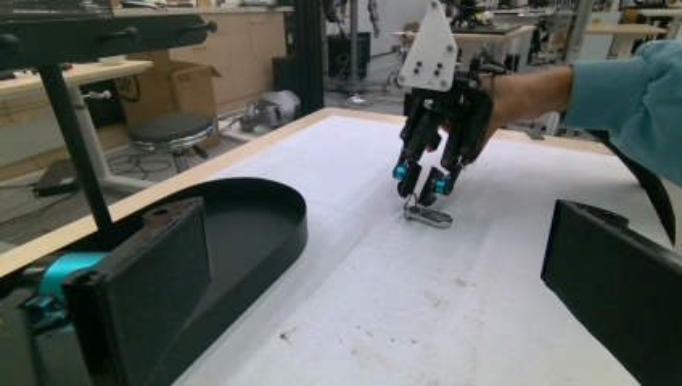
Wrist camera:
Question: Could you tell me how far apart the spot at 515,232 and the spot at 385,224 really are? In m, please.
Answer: ~0.129 m.

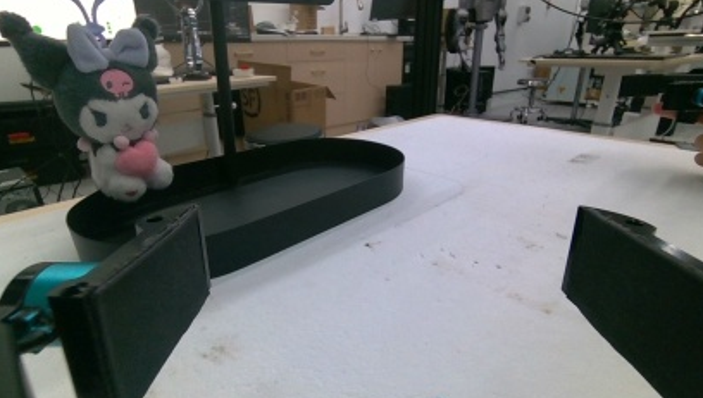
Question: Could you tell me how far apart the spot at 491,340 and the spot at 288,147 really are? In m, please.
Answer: ~0.311 m.

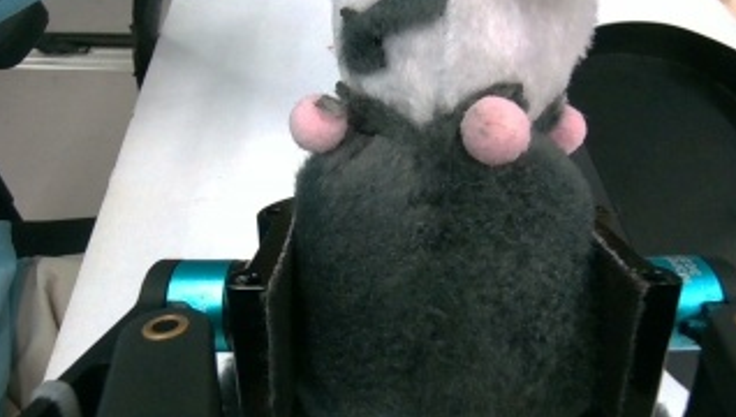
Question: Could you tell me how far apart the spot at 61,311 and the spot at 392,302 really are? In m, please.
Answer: ~0.432 m.

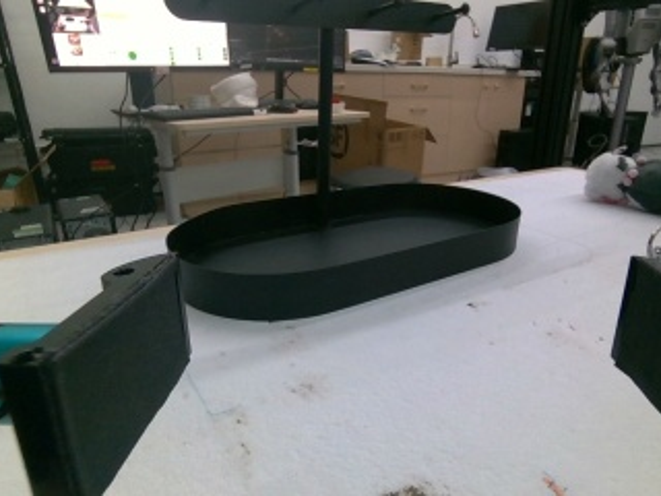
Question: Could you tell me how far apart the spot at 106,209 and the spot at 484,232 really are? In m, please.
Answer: ~1.554 m.

